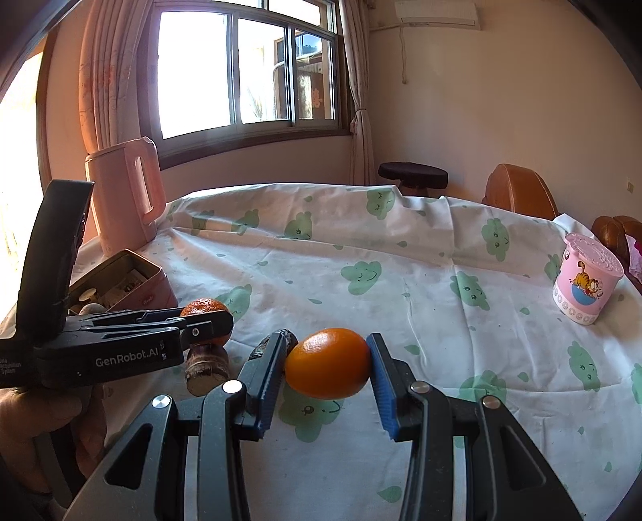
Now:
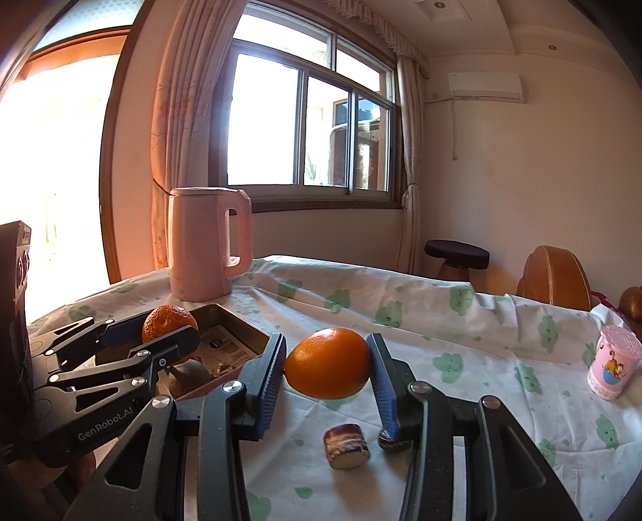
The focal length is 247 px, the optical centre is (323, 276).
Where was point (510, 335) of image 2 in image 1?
[445, 239]
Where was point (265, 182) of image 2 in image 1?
[201, 128]
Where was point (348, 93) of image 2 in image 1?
[284, 29]
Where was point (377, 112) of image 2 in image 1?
[320, 45]
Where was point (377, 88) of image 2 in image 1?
[318, 21]
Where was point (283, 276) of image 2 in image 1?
[197, 209]
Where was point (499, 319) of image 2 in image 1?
[429, 221]
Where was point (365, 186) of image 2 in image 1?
[309, 116]
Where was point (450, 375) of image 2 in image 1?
[361, 285]
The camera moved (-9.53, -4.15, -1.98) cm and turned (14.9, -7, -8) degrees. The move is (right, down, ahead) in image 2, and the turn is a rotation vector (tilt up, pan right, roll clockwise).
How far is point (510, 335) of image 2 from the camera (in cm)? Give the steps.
Same point in image 1: (445, 239)
Lens distortion: too large to triangulate
Depth ≈ 29.3 cm
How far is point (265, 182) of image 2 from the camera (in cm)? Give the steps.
Same point in image 1: (201, 128)
Lens distortion: too large to triangulate
Depth ≈ 137.5 cm
